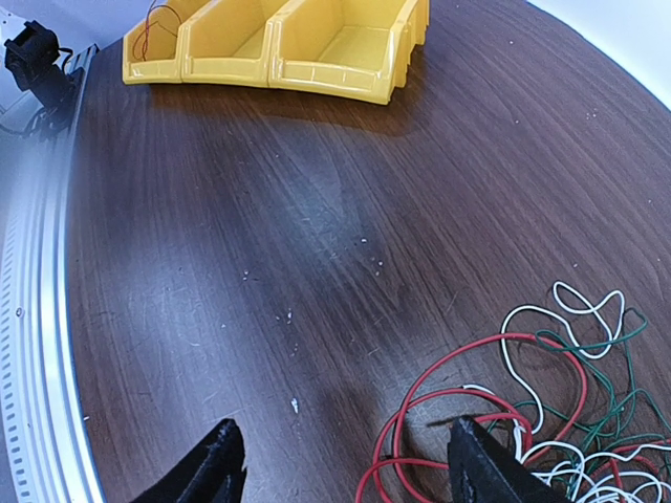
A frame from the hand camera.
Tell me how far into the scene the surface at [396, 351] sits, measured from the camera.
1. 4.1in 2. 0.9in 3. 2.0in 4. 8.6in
4
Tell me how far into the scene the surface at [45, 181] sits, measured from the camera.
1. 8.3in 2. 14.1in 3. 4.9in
2
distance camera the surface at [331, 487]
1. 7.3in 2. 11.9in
1
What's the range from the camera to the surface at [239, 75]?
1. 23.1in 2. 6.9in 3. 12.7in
3
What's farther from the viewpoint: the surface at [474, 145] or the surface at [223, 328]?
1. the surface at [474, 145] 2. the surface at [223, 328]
1
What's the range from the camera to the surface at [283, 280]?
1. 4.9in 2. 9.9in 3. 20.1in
2
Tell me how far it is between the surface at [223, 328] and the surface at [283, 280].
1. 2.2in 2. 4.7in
1
